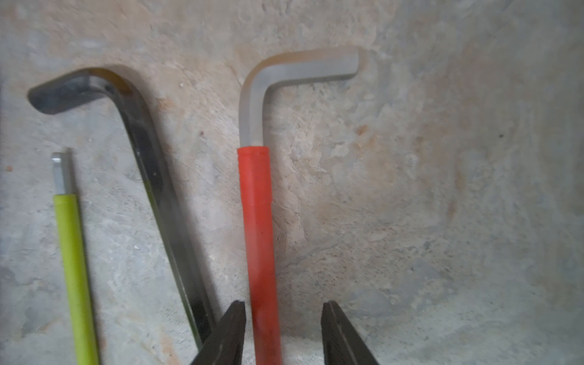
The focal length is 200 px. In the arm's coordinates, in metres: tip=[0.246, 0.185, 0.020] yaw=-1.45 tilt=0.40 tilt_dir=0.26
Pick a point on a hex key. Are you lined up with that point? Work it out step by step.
Hex key: pixel (90, 84)
Going straight down, the gripper lands at: (287, 295)
Gap right in the picture ≈ -0.089 m
Gap up in the picture ≈ 0.094 m
Picture right, in the arm's axes = (cos(yaw), sin(yaw)) = (cos(-1.45), sin(-1.45)) = (0.121, -0.993)
Picture up, in the arm's axes = (-sin(yaw), cos(yaw)) = (0.993, 0.121)
Move = gap right × picture right + gap up × picture up = -0.089 × (0.121, -0.993) + 0.094 × (0.993, 0.121) = (0.083, 0.100) m
Target = tip + move = (0.246, 0.185) + (0.083, 0.100) = (0.329, 0.285) m
Length of the move = √(0.083² + 0.100²) = 0.130 m
Lined up (within 0.02 m)? 0.130 ≥ 0.02, so no
